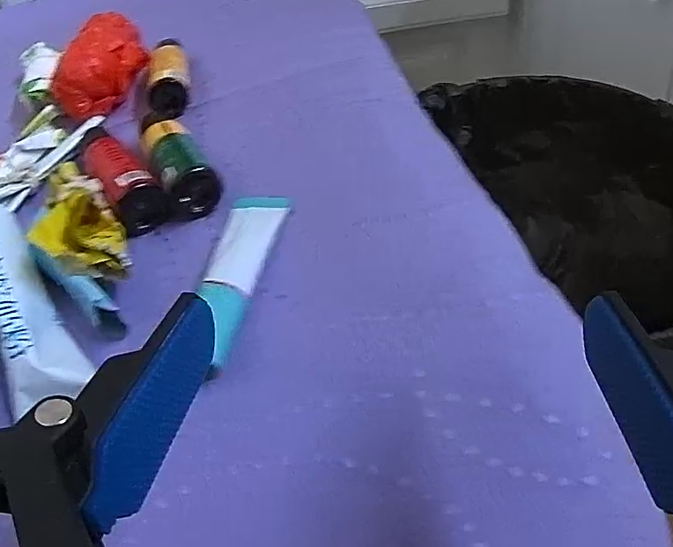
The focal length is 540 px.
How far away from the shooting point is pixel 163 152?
218 millimetres

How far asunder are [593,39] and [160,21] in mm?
582

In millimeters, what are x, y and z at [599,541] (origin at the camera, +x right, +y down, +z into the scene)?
(68, 79, 126)

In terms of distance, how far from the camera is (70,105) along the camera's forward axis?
0.261 meters

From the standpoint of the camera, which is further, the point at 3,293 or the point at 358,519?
the point at 3,293

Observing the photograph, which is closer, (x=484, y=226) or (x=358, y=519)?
(x=358, y=519)

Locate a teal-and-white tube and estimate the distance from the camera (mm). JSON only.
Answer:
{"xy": [246, 268], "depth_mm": 187}

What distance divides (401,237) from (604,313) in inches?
4.22

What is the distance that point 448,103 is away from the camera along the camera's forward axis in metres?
0.394

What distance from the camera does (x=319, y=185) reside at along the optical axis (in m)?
0.224

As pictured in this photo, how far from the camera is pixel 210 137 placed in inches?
10.08

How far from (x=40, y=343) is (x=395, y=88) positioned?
0.684 feet

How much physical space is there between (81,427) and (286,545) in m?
0.079

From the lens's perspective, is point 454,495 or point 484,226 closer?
point 454,495

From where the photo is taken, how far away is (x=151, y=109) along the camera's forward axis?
269mm

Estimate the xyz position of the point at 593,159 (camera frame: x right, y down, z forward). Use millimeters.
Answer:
(220, -92, 422)

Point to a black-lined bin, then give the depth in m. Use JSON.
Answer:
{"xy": [620, 196], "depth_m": 0.417}

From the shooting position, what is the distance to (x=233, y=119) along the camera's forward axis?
264 mm

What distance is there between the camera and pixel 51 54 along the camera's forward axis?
0.297 meters
